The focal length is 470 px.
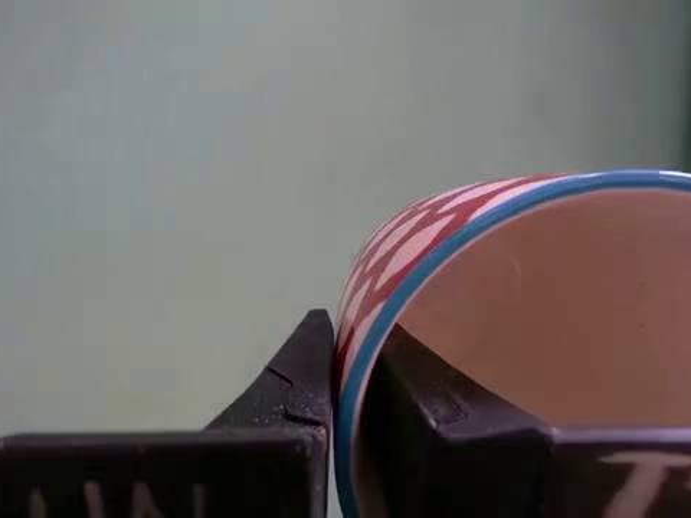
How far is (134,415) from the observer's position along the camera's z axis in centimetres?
26.6

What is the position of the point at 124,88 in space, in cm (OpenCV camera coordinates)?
(-13.7, -10.6, 28.2)

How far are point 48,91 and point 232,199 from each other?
0.451ft

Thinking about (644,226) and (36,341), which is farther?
(36,341)

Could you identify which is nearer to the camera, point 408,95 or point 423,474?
point 423,474

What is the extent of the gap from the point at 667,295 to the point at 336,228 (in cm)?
18.7

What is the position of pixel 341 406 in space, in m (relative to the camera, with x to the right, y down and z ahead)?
(-0.001, 0.023, 0.075)

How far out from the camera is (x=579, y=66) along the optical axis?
28.8 cm

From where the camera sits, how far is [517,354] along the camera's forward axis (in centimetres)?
12.3

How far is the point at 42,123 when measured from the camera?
0.279m

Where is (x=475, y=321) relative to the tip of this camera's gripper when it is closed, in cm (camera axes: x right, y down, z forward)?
(3.0, -0.3, 1.3)

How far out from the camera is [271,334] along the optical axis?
272mm

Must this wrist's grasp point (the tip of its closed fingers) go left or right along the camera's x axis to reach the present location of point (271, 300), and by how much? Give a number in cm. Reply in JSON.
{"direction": "left", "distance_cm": 4.7}

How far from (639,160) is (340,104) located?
17.8 cm

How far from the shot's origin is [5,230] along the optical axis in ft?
0.896

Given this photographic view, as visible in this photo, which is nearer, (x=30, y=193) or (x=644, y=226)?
(x=644, y=226)

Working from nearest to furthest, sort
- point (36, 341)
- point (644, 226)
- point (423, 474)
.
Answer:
point (423, 474) < point (644, 226) < point (36, 341)

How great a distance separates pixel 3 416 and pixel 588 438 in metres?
0.328

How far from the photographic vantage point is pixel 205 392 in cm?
26.9

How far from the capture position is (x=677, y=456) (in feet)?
0.121

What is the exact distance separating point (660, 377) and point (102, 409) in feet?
0.889

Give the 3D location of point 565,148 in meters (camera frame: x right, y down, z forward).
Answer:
(0.128, -0.065, 0.284)

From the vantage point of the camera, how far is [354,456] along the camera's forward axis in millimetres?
77

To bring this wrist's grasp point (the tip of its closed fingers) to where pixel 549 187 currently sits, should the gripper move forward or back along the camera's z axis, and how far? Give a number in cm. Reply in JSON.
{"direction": "back", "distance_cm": 3.2}

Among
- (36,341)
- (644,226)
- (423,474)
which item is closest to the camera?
(423,474)

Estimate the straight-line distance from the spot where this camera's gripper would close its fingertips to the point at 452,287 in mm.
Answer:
29
